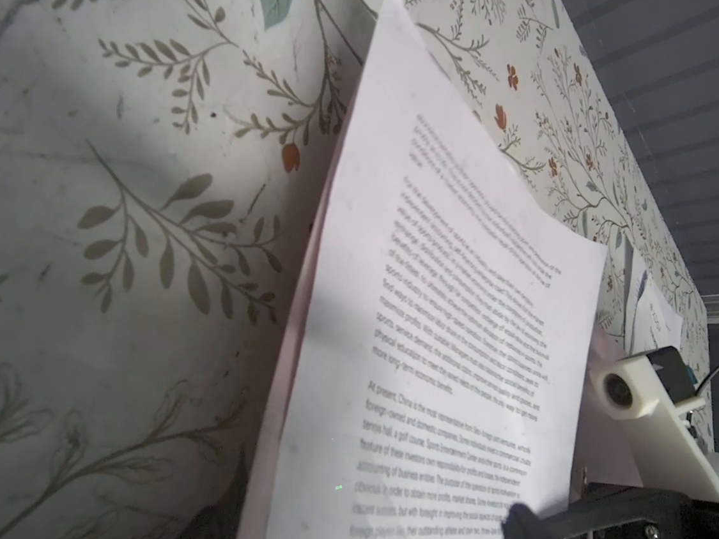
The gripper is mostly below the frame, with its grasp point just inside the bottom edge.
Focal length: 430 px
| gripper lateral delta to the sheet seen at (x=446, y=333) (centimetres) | 4 right |
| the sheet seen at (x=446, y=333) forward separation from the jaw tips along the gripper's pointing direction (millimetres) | 98 |
